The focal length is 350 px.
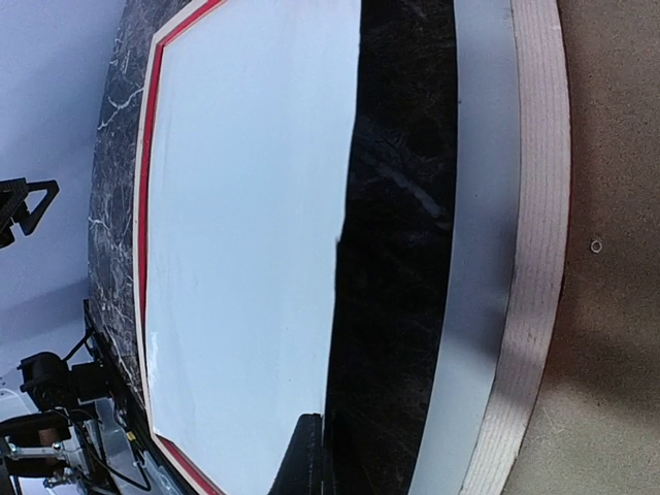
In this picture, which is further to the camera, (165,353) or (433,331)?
(165,353)

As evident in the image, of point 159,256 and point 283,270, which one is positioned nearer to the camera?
point 283,270

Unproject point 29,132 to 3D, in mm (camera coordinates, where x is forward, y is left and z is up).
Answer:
(451, 512, 204)

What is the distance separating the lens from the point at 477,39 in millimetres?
112

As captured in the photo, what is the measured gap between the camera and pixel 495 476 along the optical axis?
0.10m

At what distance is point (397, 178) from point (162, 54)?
11.23 inches

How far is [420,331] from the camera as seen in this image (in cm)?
13.9

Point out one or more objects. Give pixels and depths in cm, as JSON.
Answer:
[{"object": "grey mat strip", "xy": [480, 206], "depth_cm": 12.0}]

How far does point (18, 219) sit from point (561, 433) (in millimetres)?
514

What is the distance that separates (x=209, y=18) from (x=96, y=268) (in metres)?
0.46

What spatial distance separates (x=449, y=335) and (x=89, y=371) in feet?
1.85

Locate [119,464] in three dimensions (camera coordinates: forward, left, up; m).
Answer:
(0.590, 0.445, -0.476)

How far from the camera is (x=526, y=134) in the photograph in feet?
0.30

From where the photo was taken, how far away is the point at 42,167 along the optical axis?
488 millimetres

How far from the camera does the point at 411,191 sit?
139 millimetres

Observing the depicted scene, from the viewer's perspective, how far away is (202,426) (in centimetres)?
25.8

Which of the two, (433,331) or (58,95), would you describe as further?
(58,95)

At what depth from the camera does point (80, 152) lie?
20.96 inches
